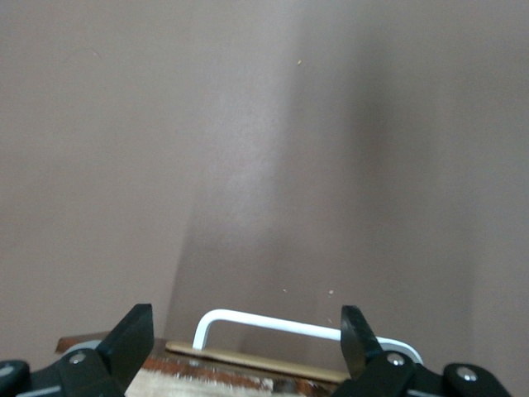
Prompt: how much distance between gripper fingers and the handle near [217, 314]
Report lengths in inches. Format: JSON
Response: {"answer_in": 9.0}

